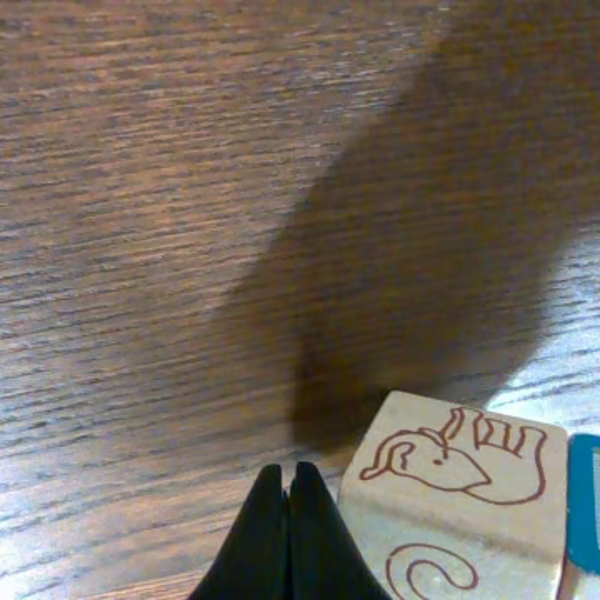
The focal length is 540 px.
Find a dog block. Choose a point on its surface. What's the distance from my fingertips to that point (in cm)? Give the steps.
Where the fingertips would meet: pixel (291, 492), depth: about 9.5 cm
Dog block: pixel (452, 489), depth: about 8.1 cm
Forward = object depth - fingertip depth = 8.1 - 9.5 = -1.4 cm
Right of the fingertips: about 2.4 cm
Down from the fingertips: about -0.6 cm
Total distance = sqrt(forward^2 + right^2 + down^2) = sqrt((-1.4)^2 + 2.4^2 + (-0.6)^2) = 2.8 cm
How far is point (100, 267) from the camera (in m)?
0.08
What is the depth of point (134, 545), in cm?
10.5
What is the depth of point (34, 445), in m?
0.09
